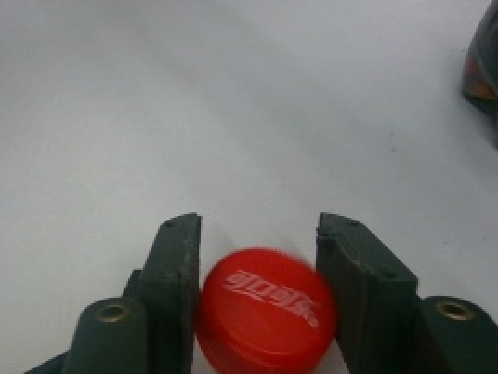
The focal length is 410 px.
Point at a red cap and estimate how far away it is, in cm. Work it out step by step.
Pixel: (264, 322)
Edges: (203, 289), (326, 350)
Size in the image = sqrt((326 - 203)**2 + (350 - 289)**2) = 137 px
True size ~ 2.4 cm
Depth = focal length * true size / size in the image = 410 * 2.4 / 137 = 7.2 cm
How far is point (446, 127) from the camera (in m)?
0.129
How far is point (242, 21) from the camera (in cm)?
16.3
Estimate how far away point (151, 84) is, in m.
0.151
